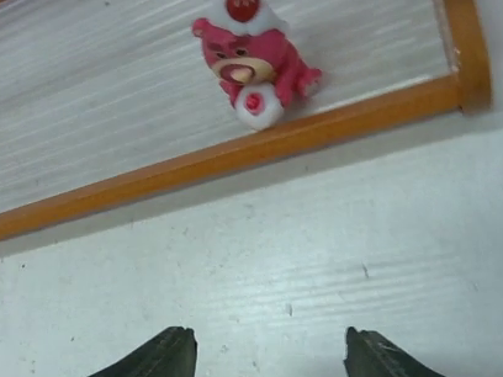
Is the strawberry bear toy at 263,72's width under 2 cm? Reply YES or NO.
NO
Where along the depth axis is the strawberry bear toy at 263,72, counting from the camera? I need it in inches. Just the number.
7.9
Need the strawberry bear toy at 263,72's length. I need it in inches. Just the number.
2.0
